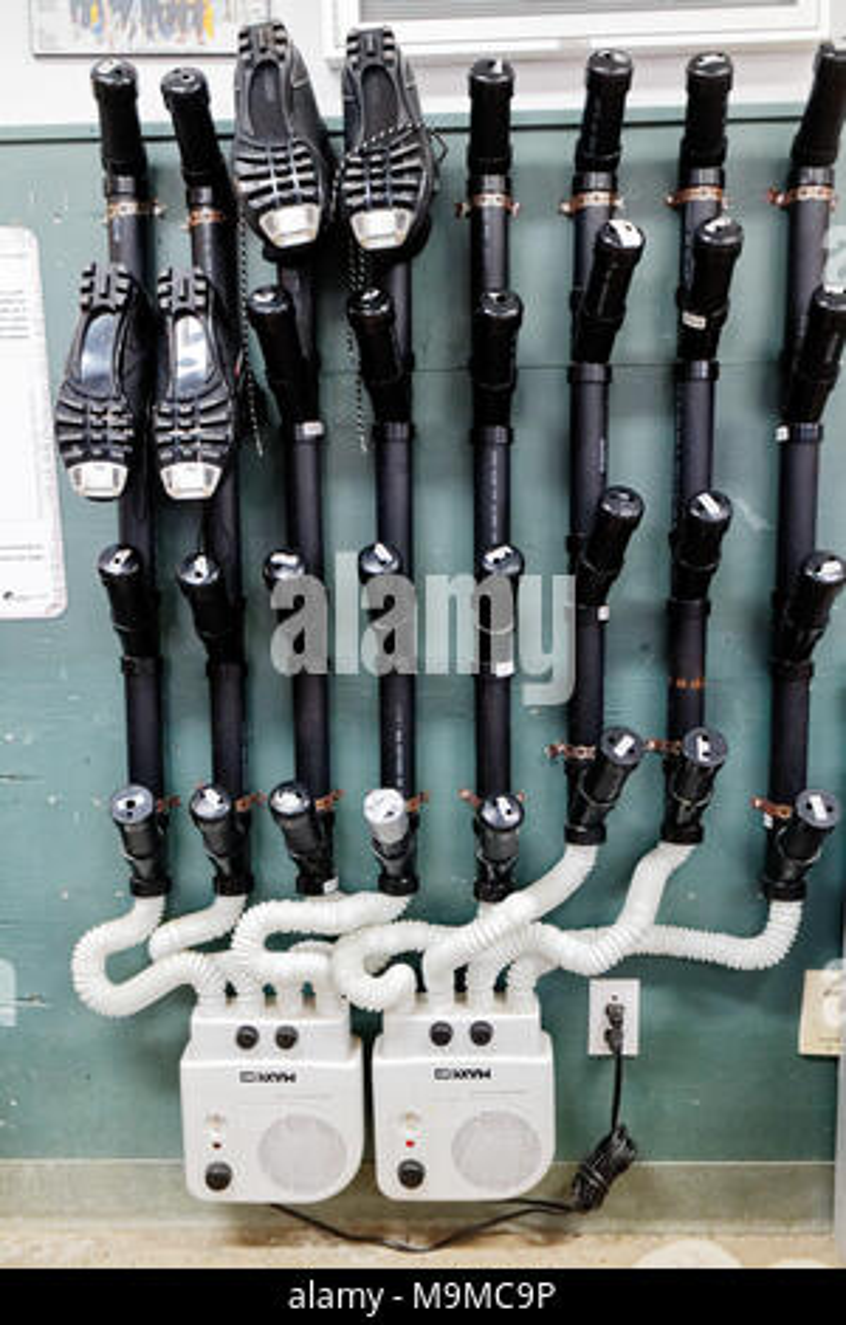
What distance is the hose outlet port @ (607,291) from the camera at in meters?
about 1.62 meters
Depth estimate for the vertical black pipe @ (142,472), please. Answer in meters.
about 1.77 meters
distance camera the black tube nozzle @ (709,286)
Answer in meters.
about 1.62 meters
Give me the depth of pixel (212,460). Answer in meters.
about 1.61 meters
depth of the black ski boot @ (105,384)
Answer in meters.
about 1.62 meters
Now find how far the black ski boot @ (105,384) is from the black tube nozzle @ (709,286). Answer in meters.
about 0.80 meters
